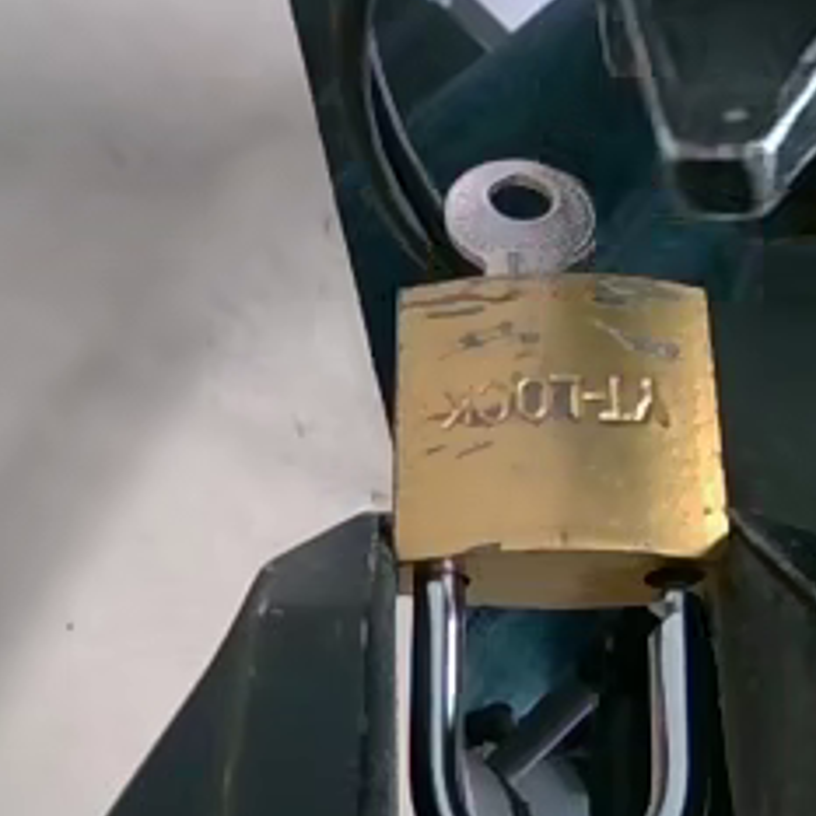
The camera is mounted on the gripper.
Prompt: How broad is the brass padlock near (555, 397)? (Unit: centimeters) Return JSON.
Response: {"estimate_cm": 2.2}

Prompt: the depth at the brass padlock near (555, 397)? (Unit: centimeters) Return JSON.
Response: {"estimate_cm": 9.5}

